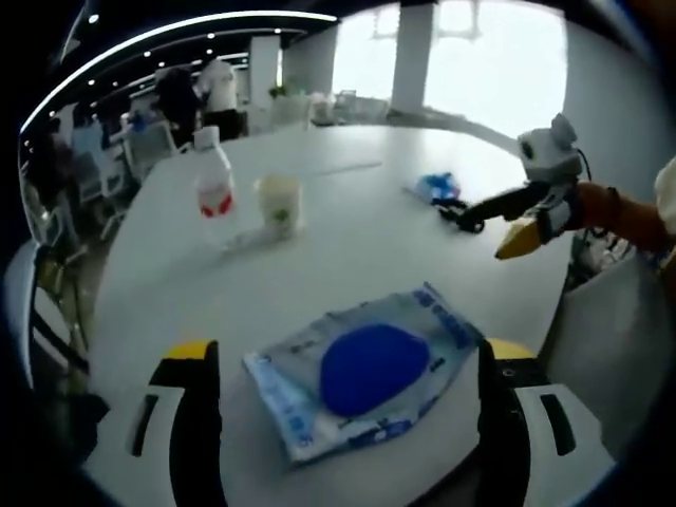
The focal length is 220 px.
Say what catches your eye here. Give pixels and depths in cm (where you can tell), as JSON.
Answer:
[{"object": "blue disc", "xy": [369, 370], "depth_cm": 17.4}, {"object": "plastic bottle", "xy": [214, 190], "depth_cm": 22.9}, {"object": "blue tissue pack", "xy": [436, 187], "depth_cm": 46.2}, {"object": "paper cup", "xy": [280, 204], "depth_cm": 27.9}, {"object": "coiled black cable", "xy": [456, 211]}]

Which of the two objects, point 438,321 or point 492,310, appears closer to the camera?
point 438,321

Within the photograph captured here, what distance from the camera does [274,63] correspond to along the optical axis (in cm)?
375.7

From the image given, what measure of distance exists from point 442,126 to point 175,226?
8.594ft

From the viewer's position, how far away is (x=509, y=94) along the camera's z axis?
4.542 feet

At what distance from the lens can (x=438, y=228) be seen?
374mm

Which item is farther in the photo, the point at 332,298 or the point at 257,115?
the point at 257,115

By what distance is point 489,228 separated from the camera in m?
0.397

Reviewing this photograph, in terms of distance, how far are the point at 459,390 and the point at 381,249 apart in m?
0.213

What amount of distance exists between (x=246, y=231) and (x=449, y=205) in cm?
40.0

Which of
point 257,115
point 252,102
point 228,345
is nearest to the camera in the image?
point 228,345

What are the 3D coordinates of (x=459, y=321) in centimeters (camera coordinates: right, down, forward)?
(11.6, 7.5, 20.1)

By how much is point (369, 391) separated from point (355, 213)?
0.955 feet

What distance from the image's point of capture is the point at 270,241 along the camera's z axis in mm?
316

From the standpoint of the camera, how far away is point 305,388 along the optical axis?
0.158m

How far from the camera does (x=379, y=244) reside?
329 mm

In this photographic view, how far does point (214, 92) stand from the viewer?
5.278 ft

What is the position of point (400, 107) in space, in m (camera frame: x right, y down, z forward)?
(0.751, -1.972, 2.630)
